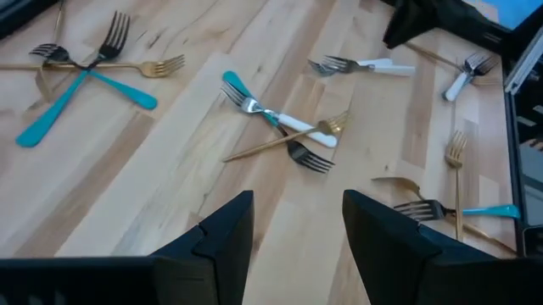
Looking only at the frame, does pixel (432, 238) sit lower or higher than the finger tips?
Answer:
Pixel (432, 238) is lower in the frame.
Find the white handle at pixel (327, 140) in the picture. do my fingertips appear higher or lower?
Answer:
In the picture, the fingertips appear lower than the white handle at pixel (327, 140).
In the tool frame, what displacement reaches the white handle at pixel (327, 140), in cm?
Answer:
The gripper should go 6.1cm right, 5.3cm down and 26.2cm forward.
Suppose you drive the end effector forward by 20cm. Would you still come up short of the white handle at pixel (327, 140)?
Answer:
yes
